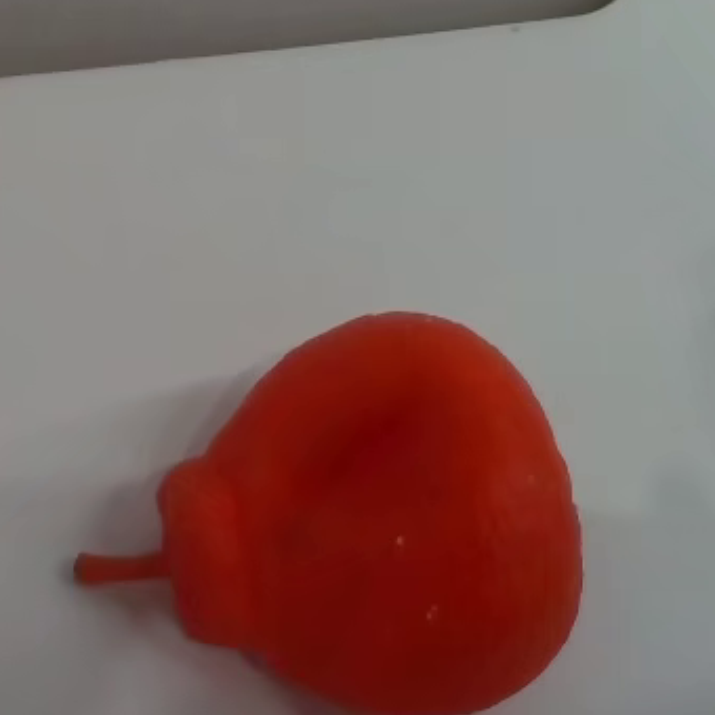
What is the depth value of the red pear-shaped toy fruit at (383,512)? Approximately 23.9 cm
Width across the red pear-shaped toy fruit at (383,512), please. Approximately 8.0 cm
